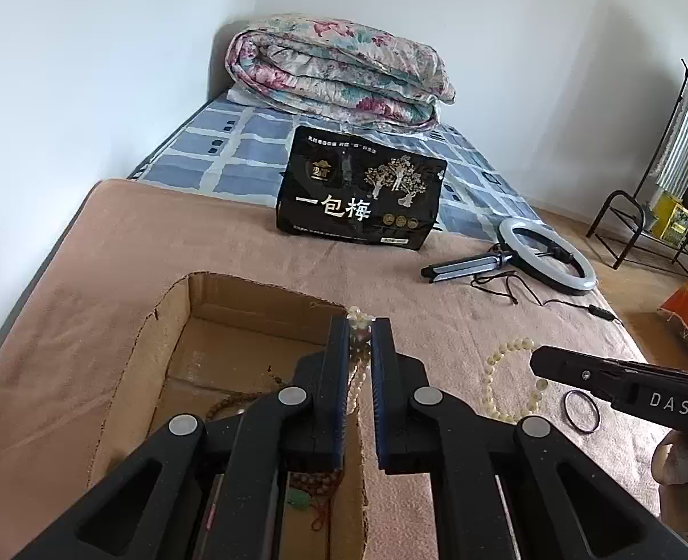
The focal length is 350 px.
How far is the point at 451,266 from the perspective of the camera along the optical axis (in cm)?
51.5

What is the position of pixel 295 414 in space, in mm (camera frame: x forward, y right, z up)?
(75, -11, -31)

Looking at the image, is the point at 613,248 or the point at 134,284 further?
the point at 613,248

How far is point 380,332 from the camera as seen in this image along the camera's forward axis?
4.39 inches

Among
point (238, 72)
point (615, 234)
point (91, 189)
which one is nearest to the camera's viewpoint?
point (91, 189)

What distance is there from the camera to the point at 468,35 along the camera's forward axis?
1.24 meters

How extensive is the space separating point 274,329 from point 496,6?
169.2 centimetres

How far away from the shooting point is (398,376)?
0.09 m

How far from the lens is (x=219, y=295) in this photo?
334 mm

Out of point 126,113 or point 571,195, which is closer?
point 126,113

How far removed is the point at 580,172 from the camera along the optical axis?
5.727ft

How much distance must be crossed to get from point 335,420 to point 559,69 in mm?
2014

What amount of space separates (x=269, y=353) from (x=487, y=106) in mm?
1671

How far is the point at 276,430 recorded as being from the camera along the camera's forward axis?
6.8cm

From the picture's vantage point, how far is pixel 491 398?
0.36 metres

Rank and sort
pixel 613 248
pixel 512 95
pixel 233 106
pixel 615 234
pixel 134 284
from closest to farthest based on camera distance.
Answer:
1. pixel 134 284
2. pixel 233 106
3. pixel 512 95
4. pixel 613 248
5. pixel 615 234

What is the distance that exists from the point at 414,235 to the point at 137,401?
1.454ft

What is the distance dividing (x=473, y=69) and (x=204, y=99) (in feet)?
4.02

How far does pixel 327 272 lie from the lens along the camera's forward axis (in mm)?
468

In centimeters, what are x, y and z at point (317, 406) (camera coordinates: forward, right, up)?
(7.9, -0.6, -3.0)

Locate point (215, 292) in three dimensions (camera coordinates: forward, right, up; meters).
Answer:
(0.331, -0.127, -0.015)

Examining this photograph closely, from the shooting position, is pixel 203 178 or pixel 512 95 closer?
pixel 203 178

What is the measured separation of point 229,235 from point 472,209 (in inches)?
23.24
